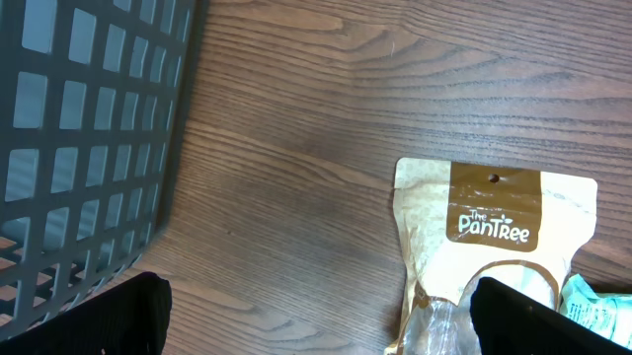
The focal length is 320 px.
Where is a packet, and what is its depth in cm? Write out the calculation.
Location: (497, 222)
Edges: (403, 256), (570, 266)
Size in the image = sqrt((570 - 403)**2 + (266 - 256)**2) = 167 px
Actual size ~ 13.2 cm
Depth = focal length * actual size / size in the image = 320 * 13.2 / 167 = 25.3 cm
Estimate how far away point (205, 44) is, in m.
0.303
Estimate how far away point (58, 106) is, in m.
0.162
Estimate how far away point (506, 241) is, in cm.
24.6
